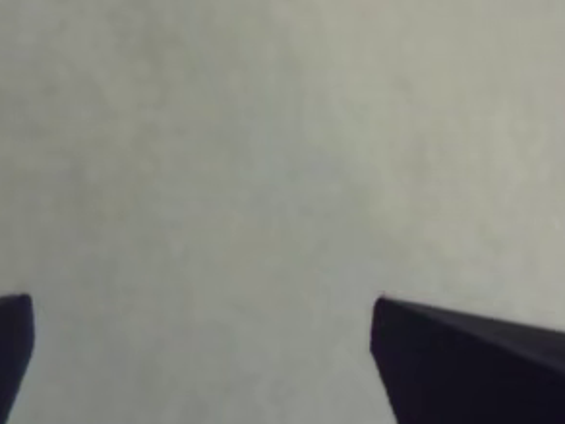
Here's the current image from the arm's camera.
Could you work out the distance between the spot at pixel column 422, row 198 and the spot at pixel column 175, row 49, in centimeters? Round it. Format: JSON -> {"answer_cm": 12}
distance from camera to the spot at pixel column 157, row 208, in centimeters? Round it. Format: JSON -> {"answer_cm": 21}
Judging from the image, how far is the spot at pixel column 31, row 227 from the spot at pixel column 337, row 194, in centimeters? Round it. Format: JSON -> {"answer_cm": 11}
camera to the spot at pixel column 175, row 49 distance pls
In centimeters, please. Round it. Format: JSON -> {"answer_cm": 21}
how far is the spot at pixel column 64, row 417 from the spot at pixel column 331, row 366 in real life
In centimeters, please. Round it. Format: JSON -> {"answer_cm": 10}
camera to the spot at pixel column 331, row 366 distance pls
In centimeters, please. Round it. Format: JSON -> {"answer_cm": 25}
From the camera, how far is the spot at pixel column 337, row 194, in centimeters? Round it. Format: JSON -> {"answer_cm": 25}
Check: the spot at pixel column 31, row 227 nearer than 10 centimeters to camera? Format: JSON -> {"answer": false}
